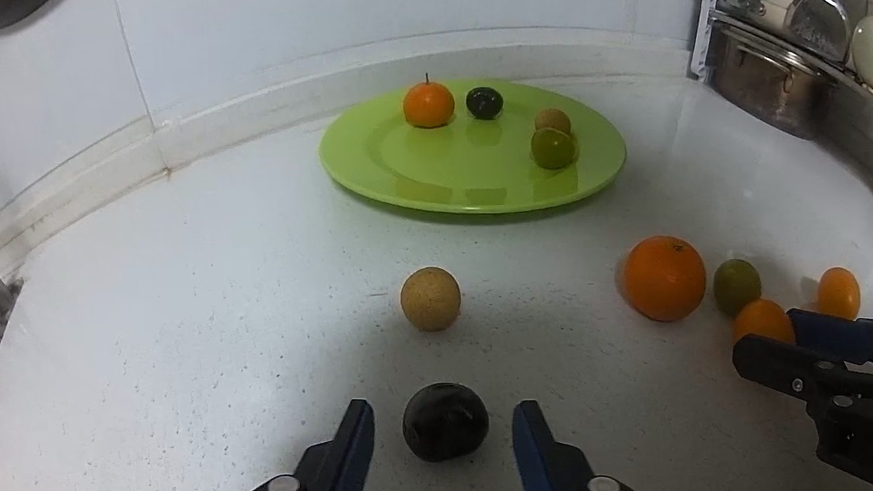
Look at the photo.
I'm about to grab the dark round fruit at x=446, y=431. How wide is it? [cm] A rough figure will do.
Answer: 3
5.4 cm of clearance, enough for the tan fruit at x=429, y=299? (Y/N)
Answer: Y
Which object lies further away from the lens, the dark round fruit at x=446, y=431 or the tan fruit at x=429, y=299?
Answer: tan fruit
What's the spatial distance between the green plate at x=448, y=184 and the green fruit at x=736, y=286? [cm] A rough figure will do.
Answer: 17
